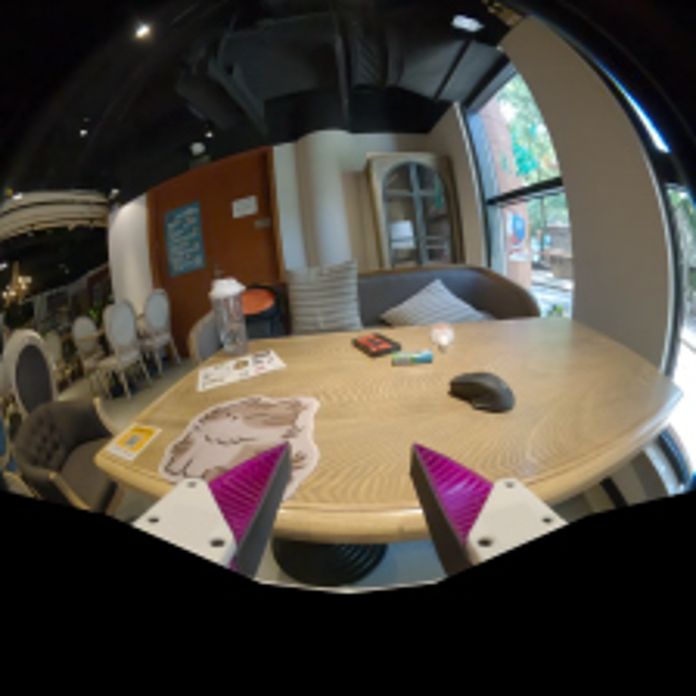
Q: Kindly provide the distance between the spot seen at <374, 405> and the spot at pixel <163, 380>. Roughly is fine.
A: Roughly 3072 mm.
Q: From the camera, how far is the spot seen at <374, 405>? Roughly is fine.
A: Roughly 425 mm.
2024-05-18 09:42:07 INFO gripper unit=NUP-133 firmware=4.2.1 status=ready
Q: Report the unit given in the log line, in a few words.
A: NUP-133
Q: Which of the spot seen at <240, 371> or the spot at pixel <324, 495> is the shorter distance from the camera?
A: The spot at pixel <324, 495>.
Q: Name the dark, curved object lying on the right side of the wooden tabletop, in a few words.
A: A computer mouse
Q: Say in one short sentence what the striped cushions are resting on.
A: The striped cushions are on the sofa behind the table.
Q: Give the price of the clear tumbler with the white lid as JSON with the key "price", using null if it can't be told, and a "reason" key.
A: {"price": null, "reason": "The photo can't show what the tumbler cost."}
